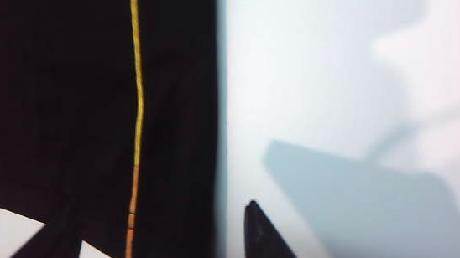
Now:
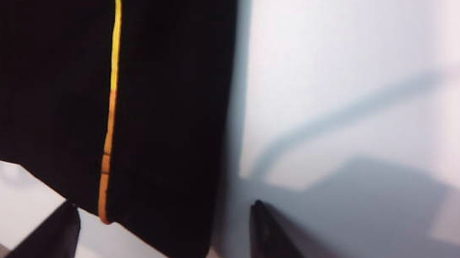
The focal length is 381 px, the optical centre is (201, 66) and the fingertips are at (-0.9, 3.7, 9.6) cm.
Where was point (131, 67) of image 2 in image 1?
[148, 148]
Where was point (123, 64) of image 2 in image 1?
[143, 147]
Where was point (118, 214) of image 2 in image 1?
out of view
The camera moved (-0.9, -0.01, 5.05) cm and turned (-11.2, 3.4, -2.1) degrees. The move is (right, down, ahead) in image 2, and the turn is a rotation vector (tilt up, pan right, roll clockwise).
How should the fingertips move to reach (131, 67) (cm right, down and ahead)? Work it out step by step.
Same point in image 1: (148, 148)
Lens distortion: small
Without the rotation = (148, 148) rotated by (11.2, -3.4, 2.1) degrees = (125, 70)
Disparity in x = 125 − 131 = -6 px, too small to triangulate
Depth by eye ≈ 11.7 cm
Right of the camera = (x − centre x) × depth / focal length = (131 − 201) × 11.7 / 381 = -2.1 cm
Down from the camera = (y − centre y) × depth / focal length = (67 − 66) × 11.7 / 381 = 0.0 cm
Offset = (right, down, depth) − fingertips = (-2.1, 0.0, 11.7) − (-0.9, 3.7, 9.6) = (-1.2, -3.7, 2.1) cm
Would closing now pinch that exact spot? no
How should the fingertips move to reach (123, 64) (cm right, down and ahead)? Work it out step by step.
Same point in image 1: (143, 147)
Lens distortion: small
Without the rotation = (143, 147) rotated by (11.2, -3.4, 2.1) degrees = (120, 69)
Disparity in y = 69 − 64 = 5 px, too small to triangulate
Depth by eye ≈ 11.8 cm
Right of the camera = (x − centre x) × depth / focal length = (123 − 201) × 11.8 / 381 = -2.4 cm
Down from the camera = (y − centre y) × depth / focal length = (64 − 66) × 11.8 / 381 = -0.1 cm
Offset = (right, down, depth) − fingertips = (-2.4, -0.1, 11.8) − (-0.9, 3.7, 9.6) = (-1.5, -3.8, 2.2) cm
Would closing now pinch that exact spot? no
